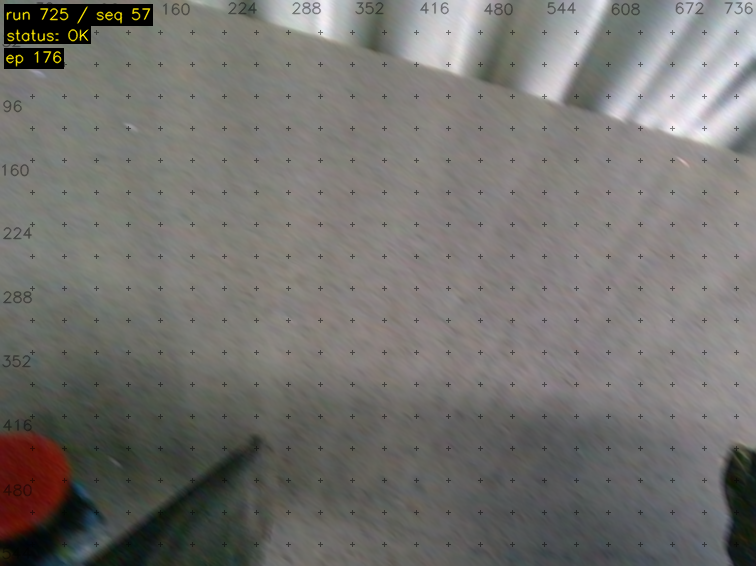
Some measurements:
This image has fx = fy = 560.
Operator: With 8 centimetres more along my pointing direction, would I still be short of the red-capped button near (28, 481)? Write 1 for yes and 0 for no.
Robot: 0
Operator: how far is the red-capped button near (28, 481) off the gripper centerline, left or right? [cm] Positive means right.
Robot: -12.0
